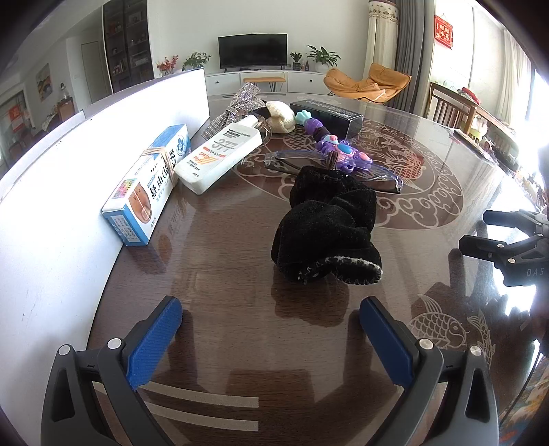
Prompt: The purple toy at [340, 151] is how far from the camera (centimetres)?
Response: 19.1

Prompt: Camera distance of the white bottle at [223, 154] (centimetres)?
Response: 17.3

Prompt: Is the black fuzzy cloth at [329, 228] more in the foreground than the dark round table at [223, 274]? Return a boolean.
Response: True

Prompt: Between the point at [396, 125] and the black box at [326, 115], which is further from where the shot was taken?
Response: point at [396, 125]

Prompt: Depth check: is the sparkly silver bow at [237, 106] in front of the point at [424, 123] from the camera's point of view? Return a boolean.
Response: True

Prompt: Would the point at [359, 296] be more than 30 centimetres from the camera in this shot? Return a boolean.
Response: False

